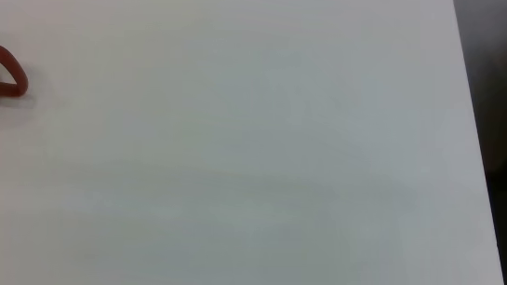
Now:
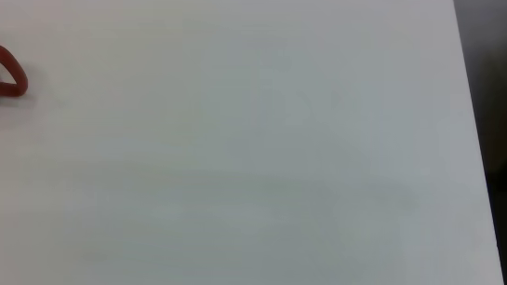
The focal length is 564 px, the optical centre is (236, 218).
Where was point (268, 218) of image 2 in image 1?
[268, 218]
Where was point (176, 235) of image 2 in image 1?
[176, 235]
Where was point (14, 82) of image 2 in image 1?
[14, 82]
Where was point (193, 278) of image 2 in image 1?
[192, 279]
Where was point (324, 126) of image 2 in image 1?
[323, 126]
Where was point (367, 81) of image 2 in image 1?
[367, 81]
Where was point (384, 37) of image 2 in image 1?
[384, 37]
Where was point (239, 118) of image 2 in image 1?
[239, 118]
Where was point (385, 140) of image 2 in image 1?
[385, 140]
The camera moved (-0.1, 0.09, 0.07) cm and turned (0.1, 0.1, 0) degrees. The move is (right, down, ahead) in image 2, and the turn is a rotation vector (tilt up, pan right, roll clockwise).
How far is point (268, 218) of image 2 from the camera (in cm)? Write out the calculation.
Match in image 1: (268, 218)
Lens distortion: small
Corrected for the turn = (268, 218) rotated by (-0.1, -0.1, 0) degrees = (267, 219)
Parallax in x = 267 - 268 = -1 px, too small to triangulate
Estimated depth ~ 52.6 cm
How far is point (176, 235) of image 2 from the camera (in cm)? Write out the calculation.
Match in image 1: (176, 235)
Lens distortion: small
Corrected for the turn = (176, 235) rotated by (-0.1, -0.1, 0) degrees = (175, 236)
Parallax in x = 175 - 176 = -1 px, too small to triangulate
Estimated depth ~ 51.4 cm
